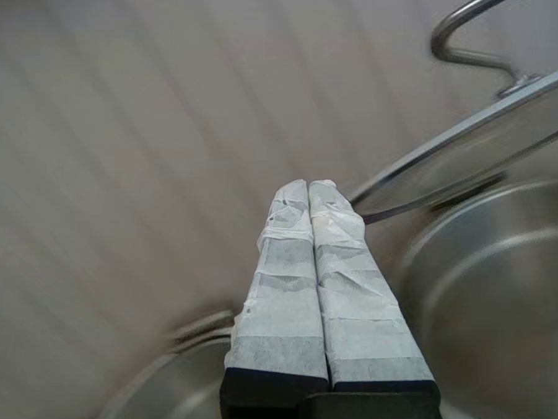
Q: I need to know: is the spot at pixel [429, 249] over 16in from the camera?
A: yes
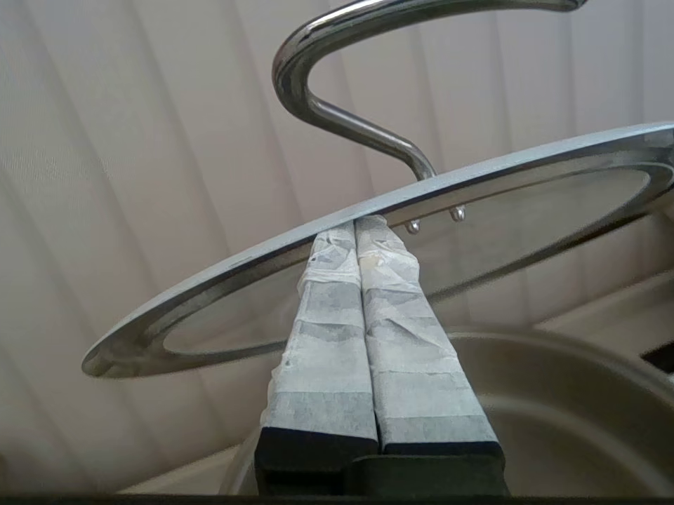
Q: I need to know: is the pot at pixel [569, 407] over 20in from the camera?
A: no
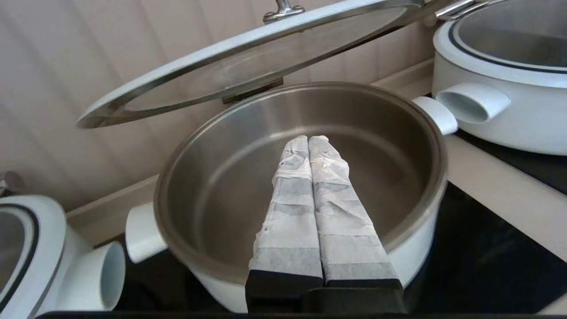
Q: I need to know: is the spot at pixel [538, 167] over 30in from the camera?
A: no
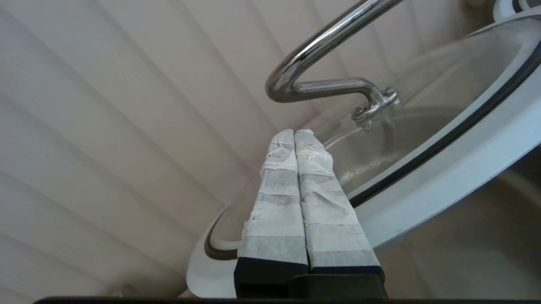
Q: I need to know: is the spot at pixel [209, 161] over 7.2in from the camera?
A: yes
